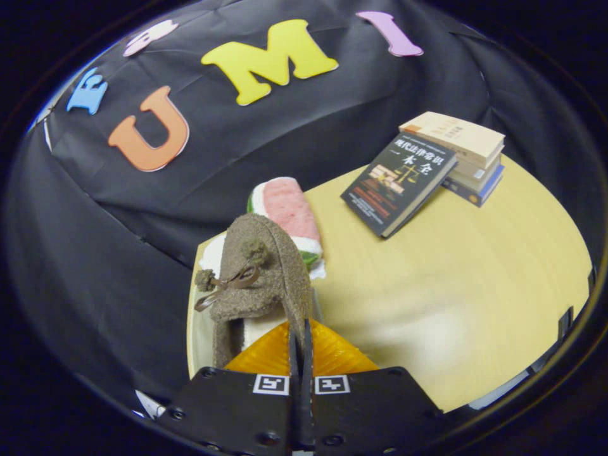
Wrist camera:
Question: Could you estimate how much farther the spot at (254, 154) is from the camera than the spot at (291, 369)?
Answer: ~56.0 cm

Question: how far away is the spot at (278, 116) from the camera in this shot
Answer: ~55.2 cm

Question: Can you tell if the spot at (160, 131) is more than 120 cm away from the camera? (Y/N)
Answer: N

Question: What's the additional depth of the spot at (368, 104) compared with the spot at (448, 173)?
Answer: ~19.6 cm

Question: How far does the camera sit from the spot at (344, 301)?
Answer: ~38.3 cm

